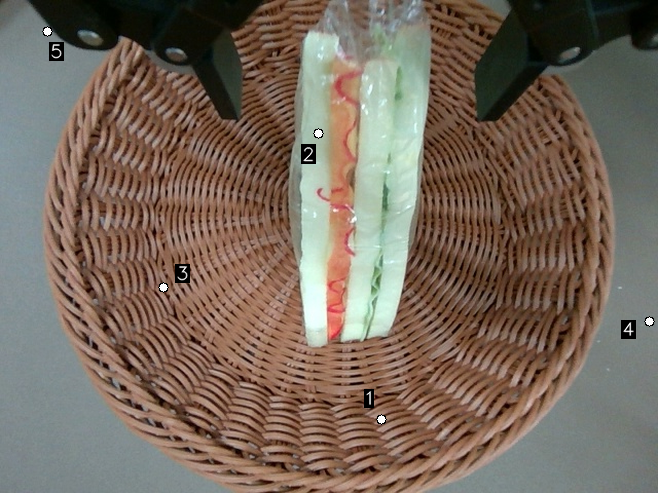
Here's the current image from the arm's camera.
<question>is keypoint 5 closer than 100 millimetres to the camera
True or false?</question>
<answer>False</answer>
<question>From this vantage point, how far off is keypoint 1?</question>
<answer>212 millimetres</answer>
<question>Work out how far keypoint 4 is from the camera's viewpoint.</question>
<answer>252 millimetres</answer>
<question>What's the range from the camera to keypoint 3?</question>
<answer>240 millimetres</answer>
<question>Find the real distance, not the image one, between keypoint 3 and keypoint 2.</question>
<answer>146 millimetres</answer>
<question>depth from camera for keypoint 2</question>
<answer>153 millimetres</answer>
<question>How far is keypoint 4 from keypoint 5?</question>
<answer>449 millimetres</answer>
